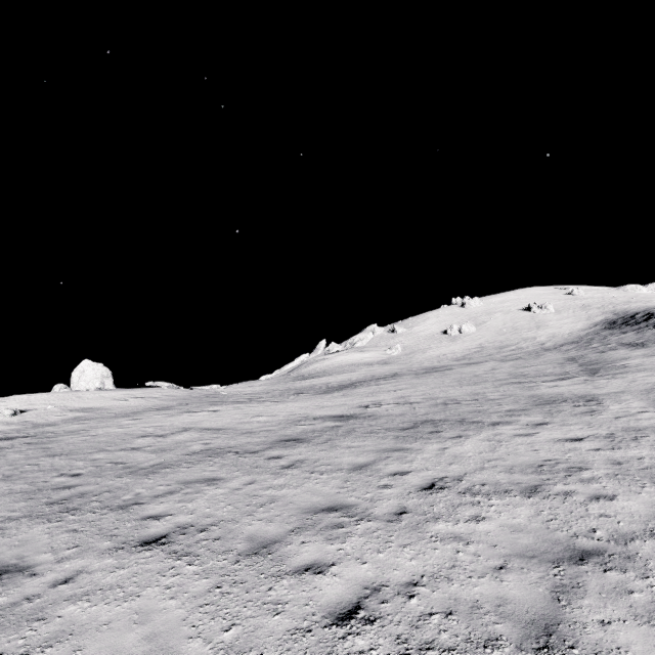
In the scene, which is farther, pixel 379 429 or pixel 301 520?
pixel 379 429

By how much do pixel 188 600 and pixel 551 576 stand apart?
5066mm

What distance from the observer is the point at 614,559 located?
4.77 m

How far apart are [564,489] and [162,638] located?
7715mm

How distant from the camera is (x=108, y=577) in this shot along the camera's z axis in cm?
524

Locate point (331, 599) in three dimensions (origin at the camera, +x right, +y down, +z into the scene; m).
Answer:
(0.05, 3.68, 4.43)

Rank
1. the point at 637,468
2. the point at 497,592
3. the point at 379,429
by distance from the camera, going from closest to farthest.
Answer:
the point at 497,592 < the point at 637,468 < the point at 379,429

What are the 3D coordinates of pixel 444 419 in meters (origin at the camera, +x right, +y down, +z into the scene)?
(5.00, 3.91, 13.97)

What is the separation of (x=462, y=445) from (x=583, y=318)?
8607 cm

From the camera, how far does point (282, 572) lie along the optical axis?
505 cm

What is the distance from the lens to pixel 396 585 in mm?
4594

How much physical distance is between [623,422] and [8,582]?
16.6 metres

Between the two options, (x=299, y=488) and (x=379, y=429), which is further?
(x=379, y=429)

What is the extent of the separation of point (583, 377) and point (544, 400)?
853cm

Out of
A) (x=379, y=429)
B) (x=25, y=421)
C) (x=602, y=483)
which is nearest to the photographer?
(x=602, y=483)

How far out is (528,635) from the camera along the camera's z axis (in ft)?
12.0

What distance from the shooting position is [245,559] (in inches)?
215

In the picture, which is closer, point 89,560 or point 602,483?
point 89,560

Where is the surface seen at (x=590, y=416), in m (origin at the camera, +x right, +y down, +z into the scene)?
(10.01, 3.38, 12.49)

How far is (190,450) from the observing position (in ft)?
40.1

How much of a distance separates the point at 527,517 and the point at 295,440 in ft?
27.0

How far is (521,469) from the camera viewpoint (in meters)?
8.27

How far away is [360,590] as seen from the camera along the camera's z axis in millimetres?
4562
